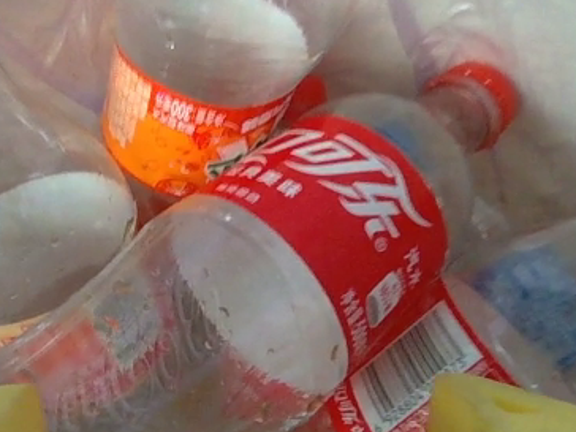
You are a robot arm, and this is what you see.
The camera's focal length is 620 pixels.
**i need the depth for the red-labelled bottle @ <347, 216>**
15.0 cm.

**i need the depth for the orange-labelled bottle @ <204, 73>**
16.1 cm.

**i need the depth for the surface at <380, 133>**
16.9 cm.

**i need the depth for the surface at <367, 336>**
15.3 cm.

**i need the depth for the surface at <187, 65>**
16.0 cm.

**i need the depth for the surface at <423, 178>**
16.7 cm.

